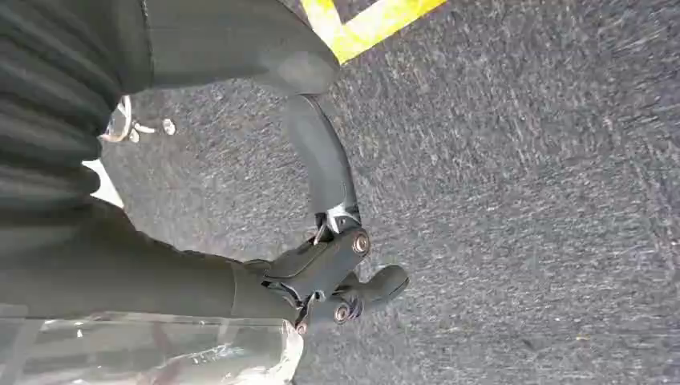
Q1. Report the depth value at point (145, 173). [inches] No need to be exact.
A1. around 46 inches

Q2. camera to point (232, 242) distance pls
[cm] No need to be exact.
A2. around 105 centimeters

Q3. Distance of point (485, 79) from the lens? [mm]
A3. around 560 millimeters

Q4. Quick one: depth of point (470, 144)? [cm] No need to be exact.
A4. around 60 centimeters

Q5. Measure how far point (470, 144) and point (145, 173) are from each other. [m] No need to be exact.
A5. around 1.05 meters

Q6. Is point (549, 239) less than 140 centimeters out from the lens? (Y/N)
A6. Y

